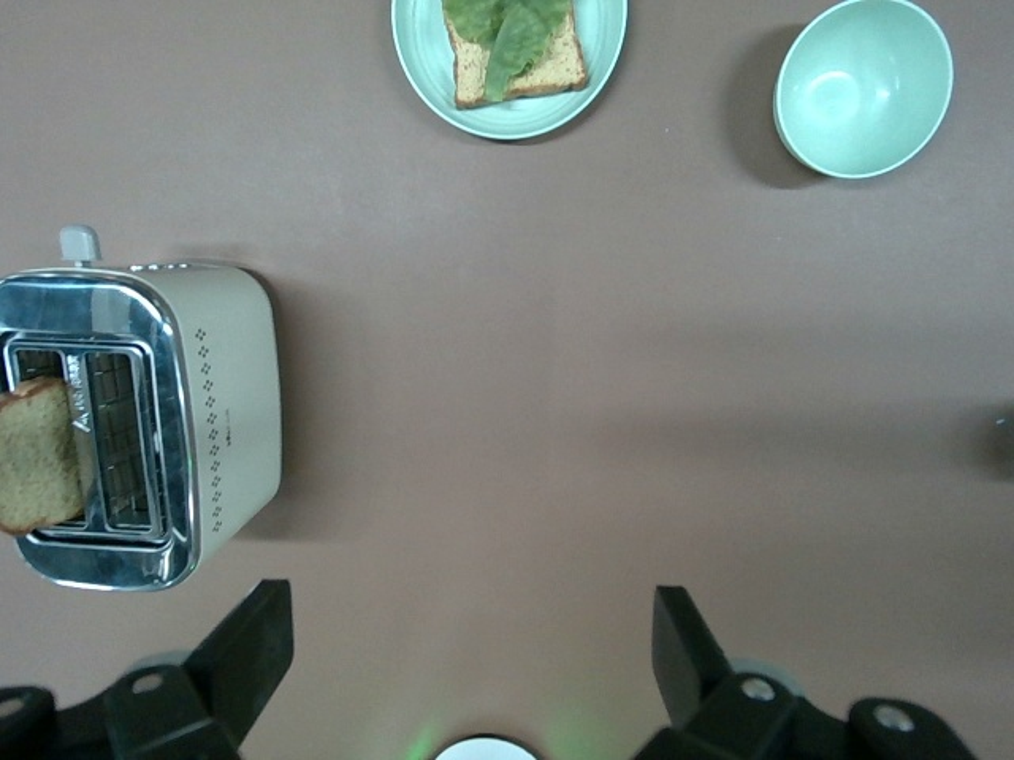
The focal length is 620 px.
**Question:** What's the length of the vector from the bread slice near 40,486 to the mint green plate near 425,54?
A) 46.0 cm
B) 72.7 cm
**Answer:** A

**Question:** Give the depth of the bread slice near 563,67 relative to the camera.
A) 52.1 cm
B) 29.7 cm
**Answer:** A

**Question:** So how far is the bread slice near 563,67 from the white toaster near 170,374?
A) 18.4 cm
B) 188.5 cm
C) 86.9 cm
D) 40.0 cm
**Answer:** D

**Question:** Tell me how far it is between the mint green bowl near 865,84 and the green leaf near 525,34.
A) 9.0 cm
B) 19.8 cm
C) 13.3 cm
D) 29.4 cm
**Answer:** D

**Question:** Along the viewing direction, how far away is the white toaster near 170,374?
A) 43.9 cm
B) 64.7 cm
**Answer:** A

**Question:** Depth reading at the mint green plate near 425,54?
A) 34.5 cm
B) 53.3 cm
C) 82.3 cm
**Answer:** B

